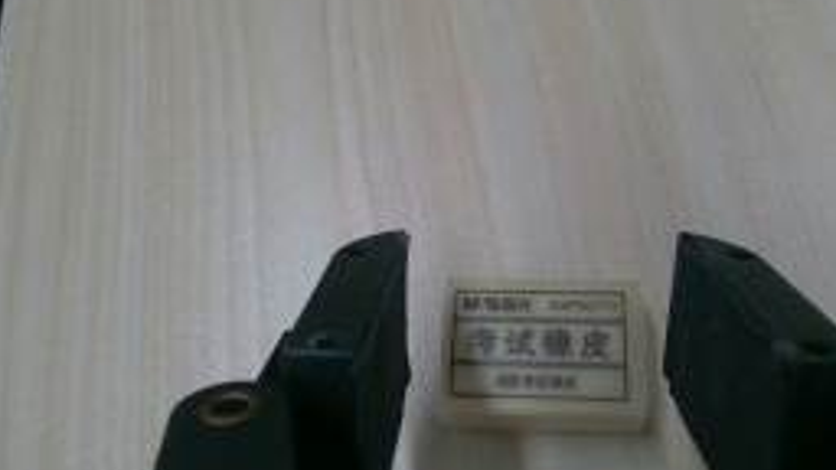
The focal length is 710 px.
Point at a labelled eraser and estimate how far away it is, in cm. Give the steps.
Location: (543, 363)
Endpoints: (445, 355), (648, 355)
Size in pixels = 648 - 445 = 203 px
Real size ≈ 3.1 cm
Distance = focal length × real size / size in pixels = 710 × 3.1 / 203 = 10.8 cm
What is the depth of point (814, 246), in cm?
12.7
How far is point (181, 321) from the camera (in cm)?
13.3
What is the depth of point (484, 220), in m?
0.14
